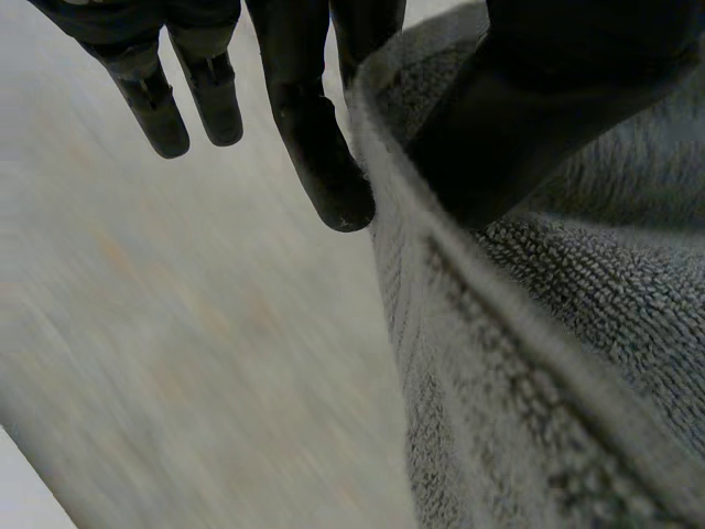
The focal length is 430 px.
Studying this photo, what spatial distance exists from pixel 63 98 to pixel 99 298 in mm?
290

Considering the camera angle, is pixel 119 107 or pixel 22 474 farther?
pixel 119 107

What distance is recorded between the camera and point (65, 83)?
605mm

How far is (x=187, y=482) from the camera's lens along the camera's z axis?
20.88 inches

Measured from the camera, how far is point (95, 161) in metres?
0.588

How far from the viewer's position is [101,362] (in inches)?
21.48

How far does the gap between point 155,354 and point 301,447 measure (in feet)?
0.726

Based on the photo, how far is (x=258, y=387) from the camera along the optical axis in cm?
55.6

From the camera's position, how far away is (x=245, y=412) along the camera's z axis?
0.549m

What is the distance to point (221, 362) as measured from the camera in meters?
0.557

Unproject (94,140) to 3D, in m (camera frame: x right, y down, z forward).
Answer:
(-0.359, -0.177, 0.593)

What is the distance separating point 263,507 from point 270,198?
39.9 cm

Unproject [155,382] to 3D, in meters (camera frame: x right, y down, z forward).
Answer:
(-0.251, 0.146, 0.547)

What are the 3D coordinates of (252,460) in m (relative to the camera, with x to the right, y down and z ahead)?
(-0.127, 0.241, 0.540)

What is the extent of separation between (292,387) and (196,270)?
7.87 inches

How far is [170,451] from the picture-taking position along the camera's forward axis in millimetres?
534

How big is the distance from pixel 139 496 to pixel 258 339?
234 mm

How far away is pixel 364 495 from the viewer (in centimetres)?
54.4

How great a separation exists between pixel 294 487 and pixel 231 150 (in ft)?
1.499
